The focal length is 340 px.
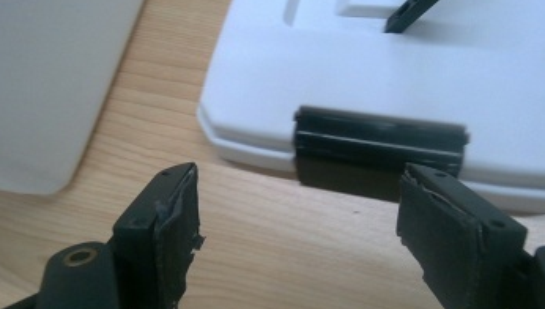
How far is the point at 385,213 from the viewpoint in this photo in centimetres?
16.0

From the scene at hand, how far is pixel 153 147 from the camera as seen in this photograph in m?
0.198

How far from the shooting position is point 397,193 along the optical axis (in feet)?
0.504

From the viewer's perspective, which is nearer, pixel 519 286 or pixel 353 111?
pixel 519 286

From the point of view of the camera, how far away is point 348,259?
15.5 centimetres

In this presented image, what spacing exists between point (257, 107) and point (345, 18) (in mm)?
68

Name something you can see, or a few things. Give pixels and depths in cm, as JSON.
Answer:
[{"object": "black latch", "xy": [380, 141], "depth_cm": 14.3}]

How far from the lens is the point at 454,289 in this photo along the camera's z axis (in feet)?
0.242

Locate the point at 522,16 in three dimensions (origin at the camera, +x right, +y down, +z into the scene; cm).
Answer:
(11.0, -6.1, 15.3)

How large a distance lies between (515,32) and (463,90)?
3.7 cm

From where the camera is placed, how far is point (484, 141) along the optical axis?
13.5 cm

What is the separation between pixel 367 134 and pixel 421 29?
2.32 inches

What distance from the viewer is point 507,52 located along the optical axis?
14.7cm

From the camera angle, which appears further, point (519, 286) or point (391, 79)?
point (391, 79)

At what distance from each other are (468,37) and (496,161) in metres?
0.059

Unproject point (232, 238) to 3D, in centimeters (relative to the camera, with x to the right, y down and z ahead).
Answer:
(-2.0, 4.2, 16.9)

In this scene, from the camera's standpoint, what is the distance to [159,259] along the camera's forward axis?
0.069m
